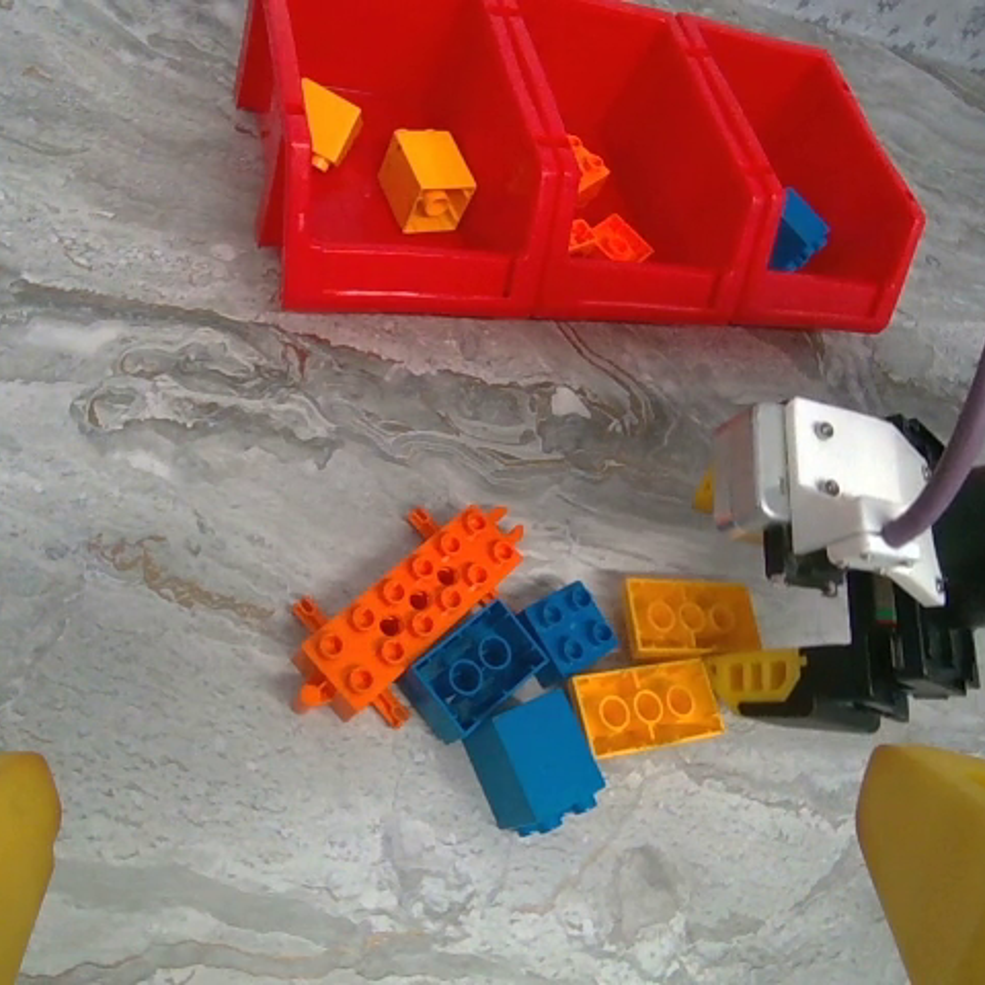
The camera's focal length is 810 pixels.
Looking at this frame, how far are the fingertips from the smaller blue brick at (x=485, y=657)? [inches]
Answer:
The gap between the jaw tips and the smaller blue brick at (x=485, y=657) is about 8.8 inches.
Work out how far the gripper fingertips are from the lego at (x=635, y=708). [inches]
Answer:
Distance from the claw tips to the lego at (x=635, y=708) is estimated at 9.3 inches.
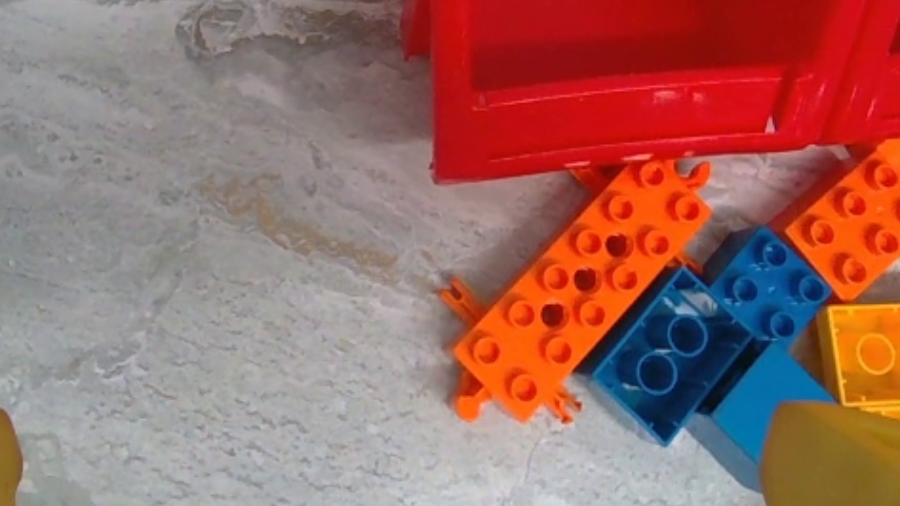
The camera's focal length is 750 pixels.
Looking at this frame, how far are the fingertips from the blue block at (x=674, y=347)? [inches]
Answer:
The gap between the jaw tips and the blue block at (x=674, y=347) is about 6.7 inches.
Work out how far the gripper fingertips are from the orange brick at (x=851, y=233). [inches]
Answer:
Distance from the claw tips to the orange brick at (x=851, y=233) is estimated at 8.9 inches.
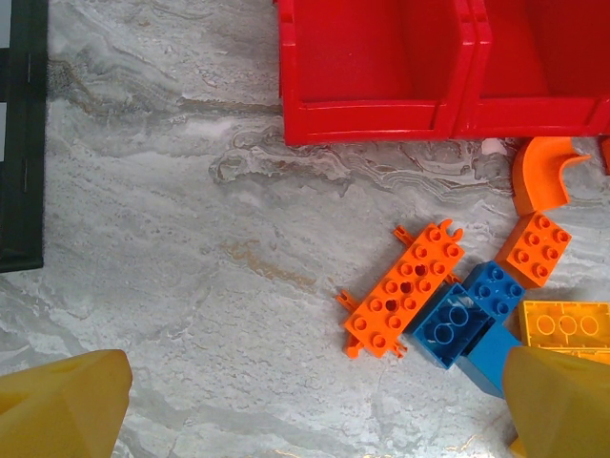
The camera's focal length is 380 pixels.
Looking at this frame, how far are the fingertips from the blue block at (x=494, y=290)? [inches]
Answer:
The gap between the jaw tips and the blue block at (x=494, y=290) is about 8.0 inches.
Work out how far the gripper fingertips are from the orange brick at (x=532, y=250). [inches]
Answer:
Distance from the claw tips to the orange brick at (x=532, y=250) is estimated at 9.2 inches.
